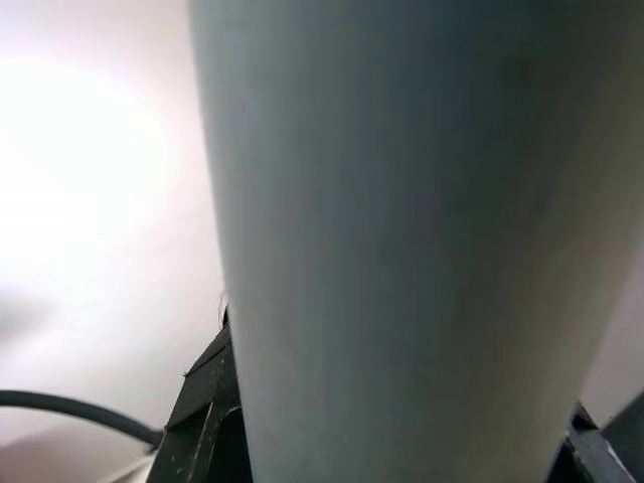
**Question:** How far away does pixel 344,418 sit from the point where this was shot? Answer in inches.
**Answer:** About 2.2 inches.

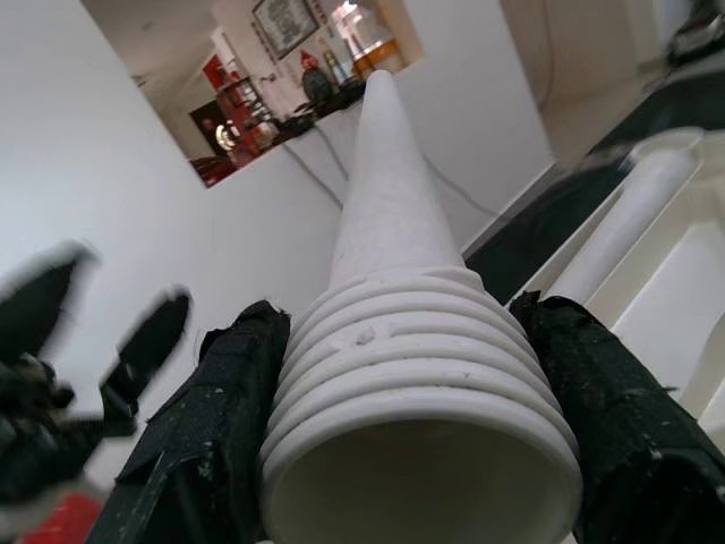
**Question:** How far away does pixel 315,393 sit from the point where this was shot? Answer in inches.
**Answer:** About 2.6 inches.

